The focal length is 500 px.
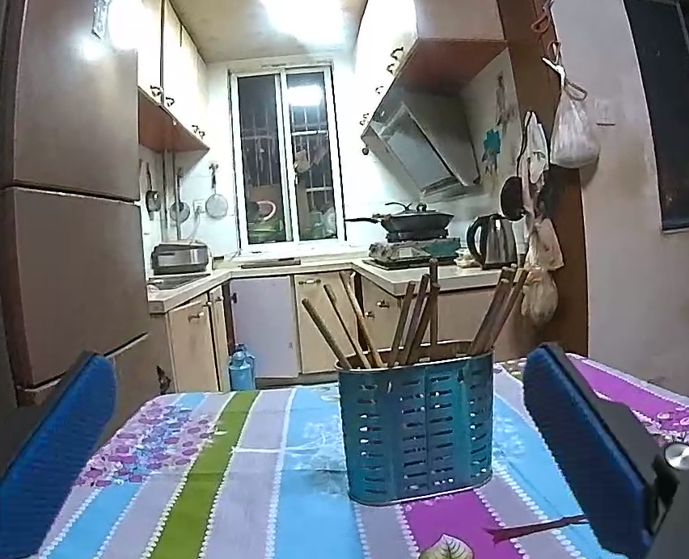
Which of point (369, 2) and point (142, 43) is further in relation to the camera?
point (369, 2)

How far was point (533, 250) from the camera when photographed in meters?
1.57

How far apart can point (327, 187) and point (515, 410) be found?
3.21 m

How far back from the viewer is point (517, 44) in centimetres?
158.2

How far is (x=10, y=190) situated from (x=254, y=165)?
300.5 centimetres

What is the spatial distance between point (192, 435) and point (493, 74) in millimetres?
1875

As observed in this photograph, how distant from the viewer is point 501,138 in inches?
77.82

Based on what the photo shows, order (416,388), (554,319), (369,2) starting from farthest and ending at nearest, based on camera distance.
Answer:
(369,2), (554,319), (416,388)

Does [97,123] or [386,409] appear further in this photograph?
[97,123]

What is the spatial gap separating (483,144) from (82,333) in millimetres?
1896

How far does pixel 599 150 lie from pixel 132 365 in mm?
1496

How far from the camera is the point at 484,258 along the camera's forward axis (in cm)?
187.6

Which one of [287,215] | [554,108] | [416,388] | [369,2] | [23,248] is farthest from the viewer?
[287,215]

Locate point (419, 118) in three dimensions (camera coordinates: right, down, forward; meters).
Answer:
(0.363, -0.761, 2.264)

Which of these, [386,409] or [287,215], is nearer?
[386,409]

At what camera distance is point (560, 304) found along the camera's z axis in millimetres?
1582

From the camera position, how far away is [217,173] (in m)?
3.48

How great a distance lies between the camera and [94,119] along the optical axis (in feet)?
3.13

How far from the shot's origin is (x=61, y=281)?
83.1 centimetres

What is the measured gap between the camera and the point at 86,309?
915 mm

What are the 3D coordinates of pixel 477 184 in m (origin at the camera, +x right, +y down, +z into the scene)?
(0.649, -0.449, 2.323)

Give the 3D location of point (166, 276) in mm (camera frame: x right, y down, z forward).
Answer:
(-1106, -1, 2977)

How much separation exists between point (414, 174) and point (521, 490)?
259.4 centimetres
